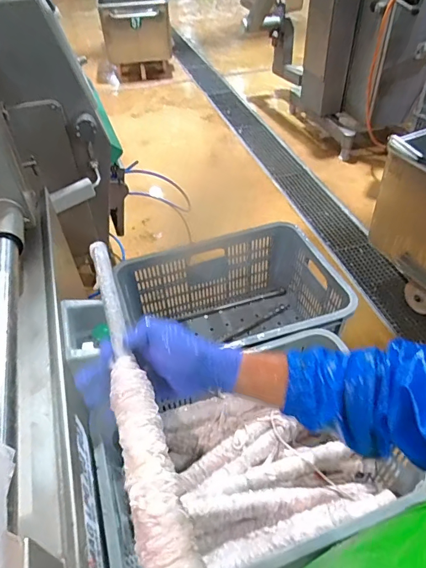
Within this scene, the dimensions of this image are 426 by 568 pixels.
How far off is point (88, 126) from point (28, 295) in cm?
91.5

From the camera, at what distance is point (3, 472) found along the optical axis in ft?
1.239

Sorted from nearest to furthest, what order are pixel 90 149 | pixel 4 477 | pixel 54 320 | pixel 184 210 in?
pixel 4 477, pixel 54 320, pixel 90 149, pixel 184 210

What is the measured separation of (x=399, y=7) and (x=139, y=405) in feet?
8.296

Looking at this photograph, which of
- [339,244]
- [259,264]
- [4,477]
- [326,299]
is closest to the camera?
[4,477]

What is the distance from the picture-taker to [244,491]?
0.761 m

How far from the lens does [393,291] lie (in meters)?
2.083

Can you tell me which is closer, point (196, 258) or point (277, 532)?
point (277, 532)

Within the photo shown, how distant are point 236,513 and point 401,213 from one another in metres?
1.486

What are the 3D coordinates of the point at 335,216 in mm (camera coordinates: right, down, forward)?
(773, -428, 2564)

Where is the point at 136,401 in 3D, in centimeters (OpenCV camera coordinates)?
(-7.4, 11.4, 39.4)

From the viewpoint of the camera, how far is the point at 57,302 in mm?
755

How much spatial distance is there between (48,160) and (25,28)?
46.5cm

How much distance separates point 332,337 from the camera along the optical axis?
2.807ft

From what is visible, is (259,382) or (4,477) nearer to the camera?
(4,477)

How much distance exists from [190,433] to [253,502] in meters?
0.187

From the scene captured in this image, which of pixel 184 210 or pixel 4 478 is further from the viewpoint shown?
pixel 184 210

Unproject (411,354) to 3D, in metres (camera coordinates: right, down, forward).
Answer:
(0.195, 0.069, 0.397)

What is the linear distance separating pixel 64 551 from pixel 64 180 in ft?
4.777

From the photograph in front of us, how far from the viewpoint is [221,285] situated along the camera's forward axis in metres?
1.228

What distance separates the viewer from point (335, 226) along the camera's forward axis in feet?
8.176

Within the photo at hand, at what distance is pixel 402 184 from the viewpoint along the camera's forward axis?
165.7 centimetres

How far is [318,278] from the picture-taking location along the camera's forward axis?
41.85 inches
